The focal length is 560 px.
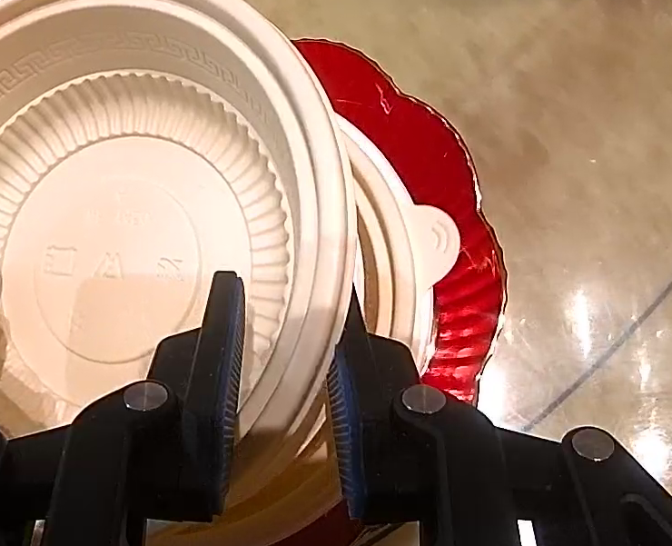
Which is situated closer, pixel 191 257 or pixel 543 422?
pixel 191 257

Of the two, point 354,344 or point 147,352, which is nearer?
point 354,344

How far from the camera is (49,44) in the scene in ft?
0.442

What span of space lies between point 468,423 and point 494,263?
0.082 meters

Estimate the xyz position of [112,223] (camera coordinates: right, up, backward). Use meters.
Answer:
(-0.066, 0.013, -0.155)

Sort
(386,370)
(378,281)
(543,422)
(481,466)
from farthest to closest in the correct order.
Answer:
(543,422) > (378,281) > (386,370) > (481,466)

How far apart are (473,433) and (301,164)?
60mm

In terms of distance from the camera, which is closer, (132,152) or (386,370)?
(386,370)

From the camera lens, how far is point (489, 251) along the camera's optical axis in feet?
0.512

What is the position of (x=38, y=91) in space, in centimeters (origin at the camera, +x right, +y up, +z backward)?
(-9.1, 5.3, -14.7)

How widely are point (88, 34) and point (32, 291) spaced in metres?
0.079

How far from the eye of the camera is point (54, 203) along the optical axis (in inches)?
6.21

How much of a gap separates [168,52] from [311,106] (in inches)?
2.14

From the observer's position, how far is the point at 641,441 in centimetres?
20.6

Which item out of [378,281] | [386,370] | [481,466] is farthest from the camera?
[378,281]

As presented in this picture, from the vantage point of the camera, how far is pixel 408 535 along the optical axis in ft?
0.674

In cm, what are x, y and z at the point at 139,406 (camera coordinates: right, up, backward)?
(-2.9, -2.1, -8.0)

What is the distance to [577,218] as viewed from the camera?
240 mm

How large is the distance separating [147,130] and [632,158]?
224 millimetres

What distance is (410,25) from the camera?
28.4 cm

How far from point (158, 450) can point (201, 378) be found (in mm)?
16

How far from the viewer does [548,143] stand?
0.254m

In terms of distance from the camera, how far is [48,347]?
15.0 centimetres
